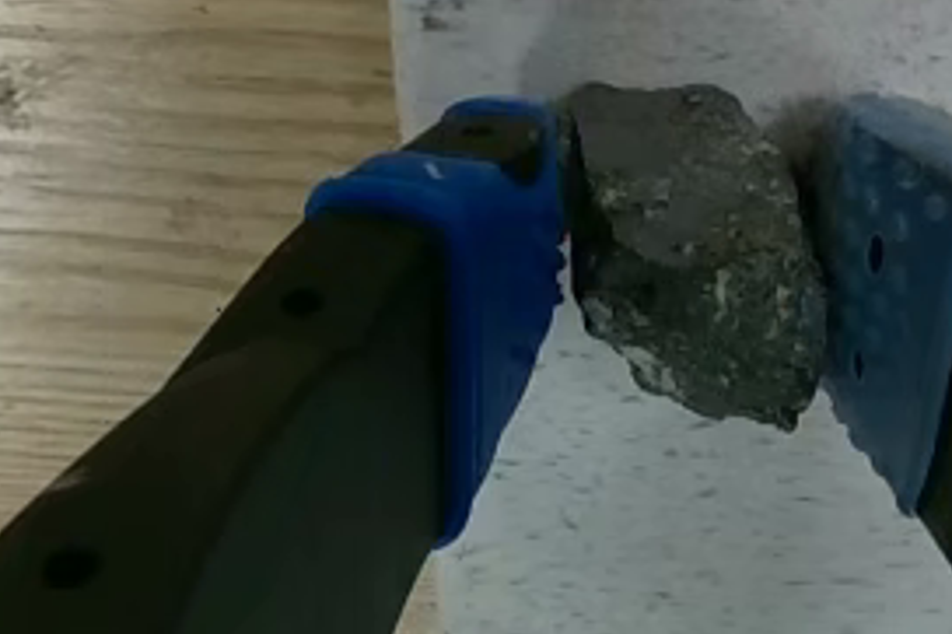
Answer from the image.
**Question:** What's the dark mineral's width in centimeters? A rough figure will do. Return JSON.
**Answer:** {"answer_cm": 2}

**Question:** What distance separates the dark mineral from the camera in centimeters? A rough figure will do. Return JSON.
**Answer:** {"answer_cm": 12}

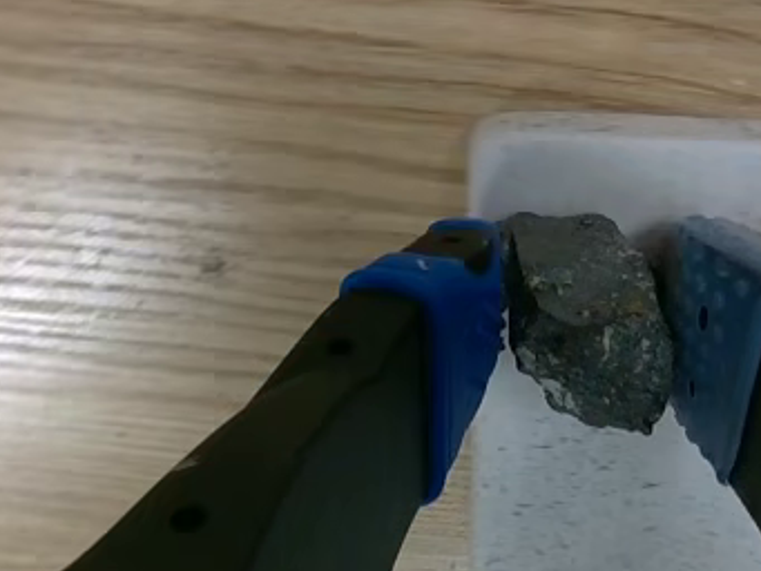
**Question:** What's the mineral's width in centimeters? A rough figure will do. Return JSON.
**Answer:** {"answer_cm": 2}

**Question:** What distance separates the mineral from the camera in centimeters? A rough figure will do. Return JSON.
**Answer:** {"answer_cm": 12}

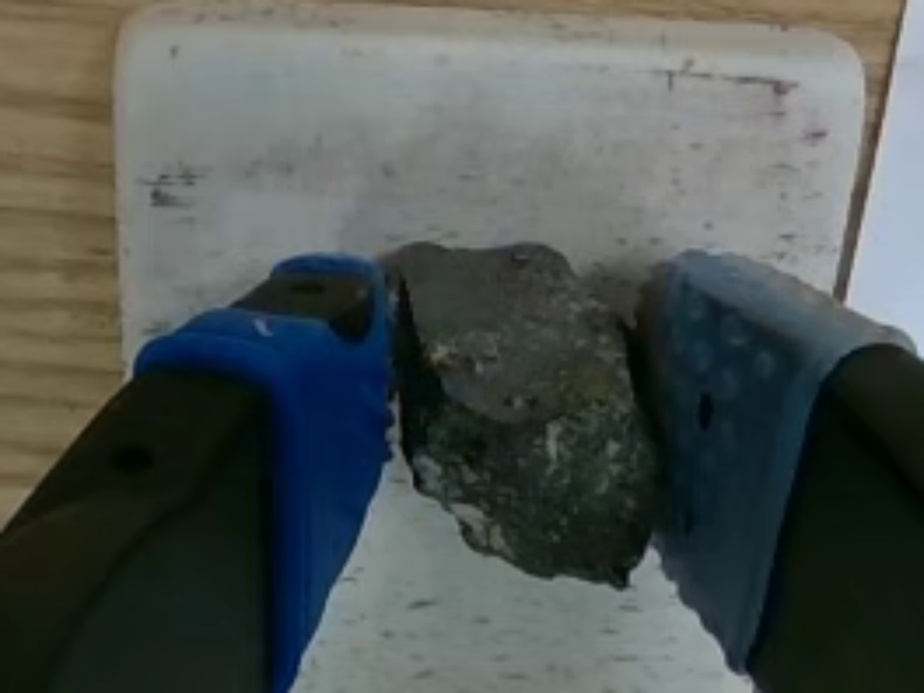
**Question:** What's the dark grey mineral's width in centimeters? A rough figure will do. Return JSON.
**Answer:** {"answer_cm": 2}

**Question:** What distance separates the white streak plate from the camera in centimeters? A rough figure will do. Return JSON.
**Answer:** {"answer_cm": 11}

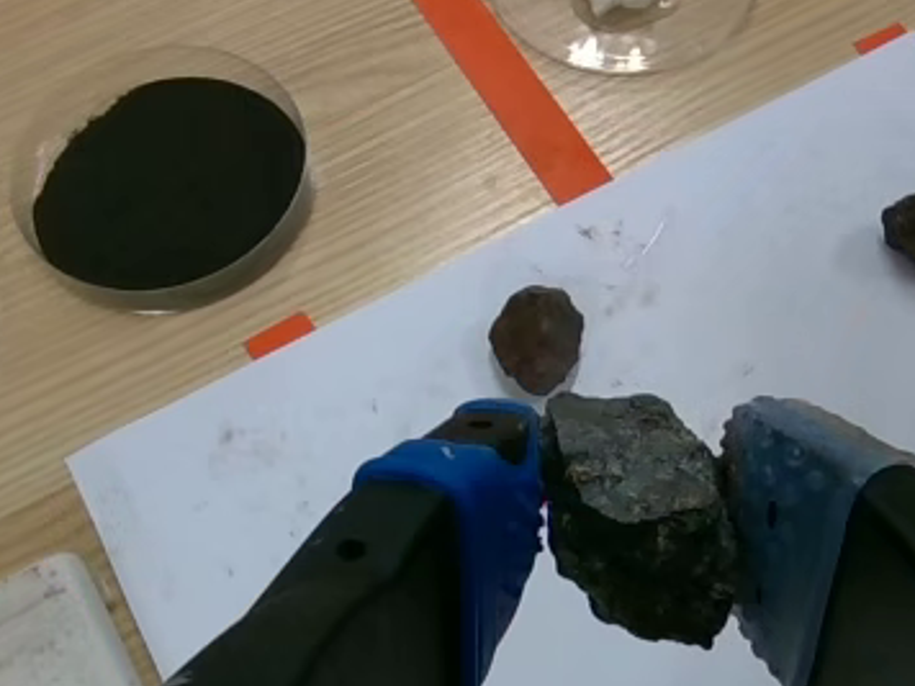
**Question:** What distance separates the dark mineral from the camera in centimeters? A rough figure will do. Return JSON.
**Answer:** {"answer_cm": 13}

